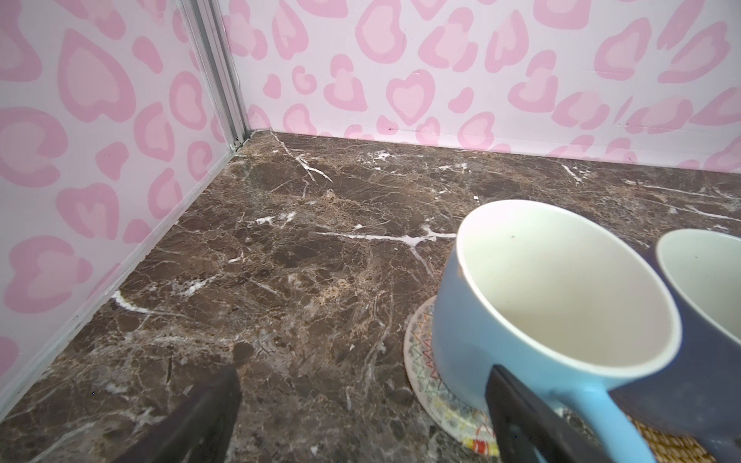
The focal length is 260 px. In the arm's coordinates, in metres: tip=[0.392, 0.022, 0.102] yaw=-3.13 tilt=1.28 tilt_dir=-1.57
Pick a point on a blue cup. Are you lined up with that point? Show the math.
Blue cup: pixel (552, 299)
Going straight down, the gripper lands at: (354, 440)
Error right in the picture ≈ 0.112 m
Error up in the picture ≈ 0.047 m
Picture right, in the arm's axes = (cos(yaw), sin(yaw)) = (cos(-3.13), sin(-3.13)) = (-1.000, -0.012)
Picture up, in the arm's axes = (-sin(yaw), cos(yaw)) = (0.012, -1.000)
Move = error right × picture right + error up × picture up = 0.112 × (-1.000, -0.012) + 0.047 × (0.012, -1.000) = (-0.111, -0.048) m
New position = tip + move = (0.392, 0.022) + (-0.111, -0.048) = (0.281, -0.026) m
Distance to move = √((-0.111)² + (-0.048)²) = 0.121 m
Lined up (within 0.02 m)? 0.121 ≥ 0.02, so no
